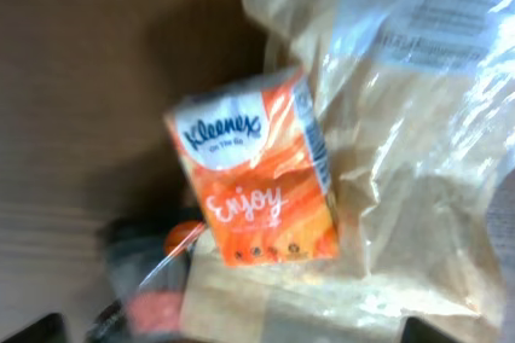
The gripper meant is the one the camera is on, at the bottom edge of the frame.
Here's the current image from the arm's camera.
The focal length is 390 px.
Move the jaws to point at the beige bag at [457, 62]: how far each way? right: 75mm; up: 57mm
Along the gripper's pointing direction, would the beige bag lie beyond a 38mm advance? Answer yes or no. yes
